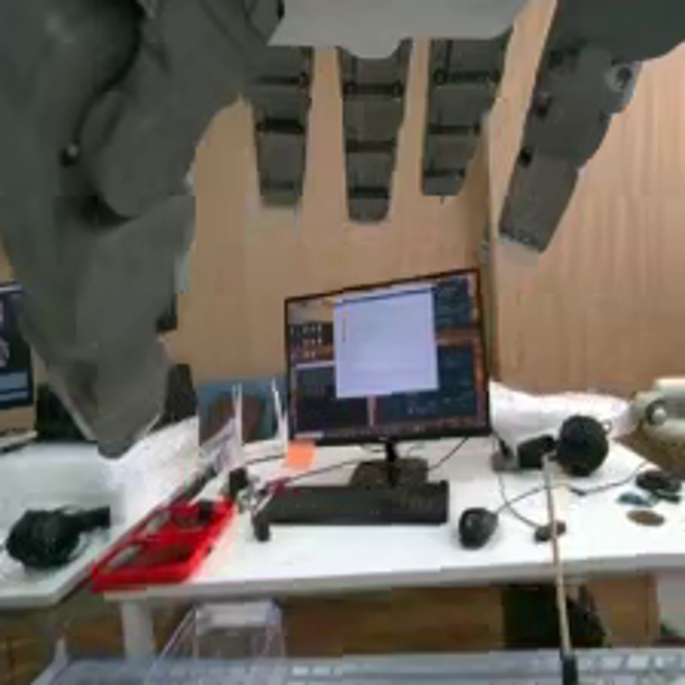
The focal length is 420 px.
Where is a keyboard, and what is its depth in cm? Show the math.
Position in the image: (426, 503)
Edge pixels: (270, 504), (448, 504)
Size in the image = 448 − 270 = 178 px
Real size ≈ 41.4 cm
Depth = focal length × real size ÷ size in the image = 420 × 41.4 ÷ 178 = 97.7 cm
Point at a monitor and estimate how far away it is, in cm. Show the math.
Position in the image: (402, 359)
Edge pixels: (287, 367), (486, 351)
Size in the image = √((486 − 287)² + (367 − 351)²) = 200 px
Real size ≈ 52.5 cm
Depth = focal length × real size ÷ size in the image = 420 × 52.5 ÷ 200 = 110.2 cm
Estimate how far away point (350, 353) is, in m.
1.125
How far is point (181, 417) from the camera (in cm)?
134.0
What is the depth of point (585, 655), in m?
0.418
